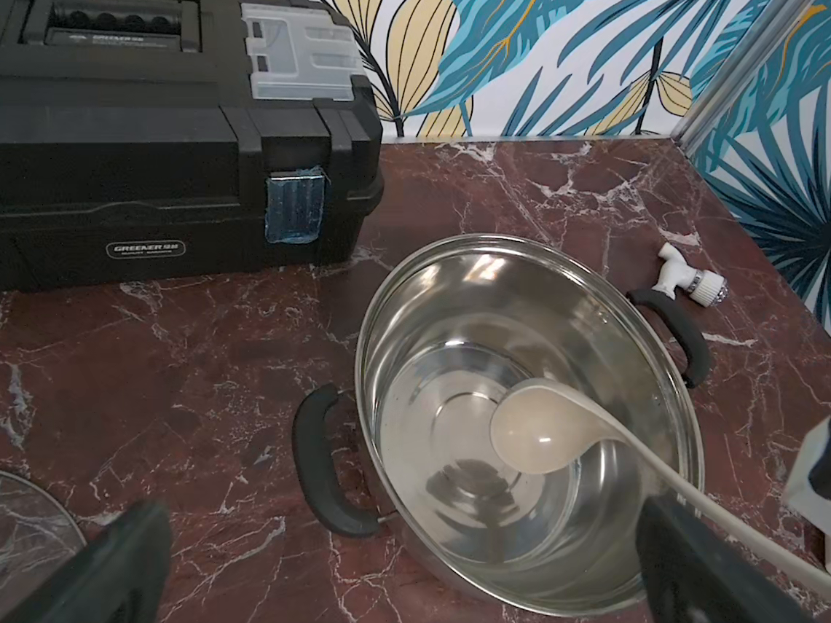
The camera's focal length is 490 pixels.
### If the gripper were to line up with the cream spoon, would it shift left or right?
Right.

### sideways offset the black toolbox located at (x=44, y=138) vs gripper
23.6 cm to the left.

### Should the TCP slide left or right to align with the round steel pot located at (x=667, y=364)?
Right.

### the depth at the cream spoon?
37.3 cm.

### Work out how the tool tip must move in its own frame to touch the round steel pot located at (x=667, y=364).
21.4 cm to the right; 17.4 cm down; 24.7 cm forward.

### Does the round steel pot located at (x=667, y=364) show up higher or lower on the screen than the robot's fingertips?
Higher.

